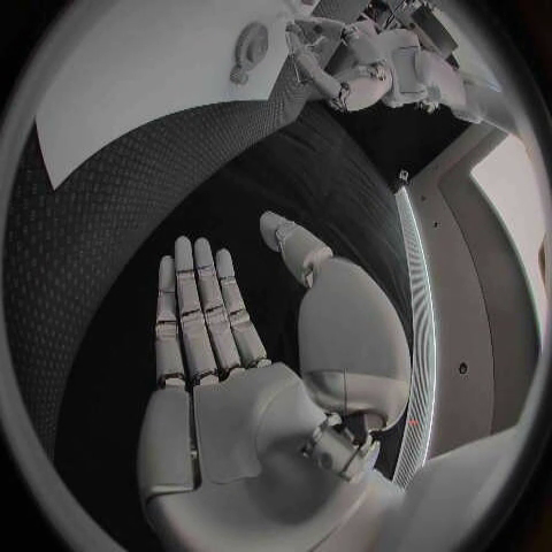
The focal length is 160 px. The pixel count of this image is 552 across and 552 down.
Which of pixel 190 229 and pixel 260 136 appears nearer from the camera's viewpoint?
pixel 190 229

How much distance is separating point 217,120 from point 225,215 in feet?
0.50

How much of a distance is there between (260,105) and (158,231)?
0.30 m

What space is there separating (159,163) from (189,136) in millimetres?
53

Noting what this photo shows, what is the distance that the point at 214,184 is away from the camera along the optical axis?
0.993 feet

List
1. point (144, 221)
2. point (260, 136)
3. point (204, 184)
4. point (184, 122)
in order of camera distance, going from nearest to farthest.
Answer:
point (184, 122)
point (144, 221)
point (204, 184)
point (260, 136)

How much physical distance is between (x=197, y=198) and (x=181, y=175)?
0.236 feet

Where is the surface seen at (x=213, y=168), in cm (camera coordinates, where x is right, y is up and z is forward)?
(-12.5, 18.4, 28.9)

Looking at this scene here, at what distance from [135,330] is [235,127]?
0.34m

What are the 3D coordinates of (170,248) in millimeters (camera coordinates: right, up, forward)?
(-171, 36, 230)

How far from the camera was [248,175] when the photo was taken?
36.0cm

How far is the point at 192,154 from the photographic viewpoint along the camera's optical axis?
0.649 ft

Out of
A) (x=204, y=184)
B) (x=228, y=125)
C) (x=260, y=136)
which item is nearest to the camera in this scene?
(x=228, y=125)

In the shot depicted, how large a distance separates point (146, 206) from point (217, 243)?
143 mm

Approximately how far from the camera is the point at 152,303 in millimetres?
198

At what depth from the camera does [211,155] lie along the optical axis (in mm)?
249

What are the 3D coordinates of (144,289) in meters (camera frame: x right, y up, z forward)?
(-0.200, -0.017, 0.194)

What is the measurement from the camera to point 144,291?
194 mm

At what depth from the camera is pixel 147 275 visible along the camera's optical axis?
0.659 feet

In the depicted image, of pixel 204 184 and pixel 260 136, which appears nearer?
pixel 204 184

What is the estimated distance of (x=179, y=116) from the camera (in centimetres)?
12.7

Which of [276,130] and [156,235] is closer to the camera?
[156,235]

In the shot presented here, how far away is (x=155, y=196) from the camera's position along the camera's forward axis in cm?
17.6
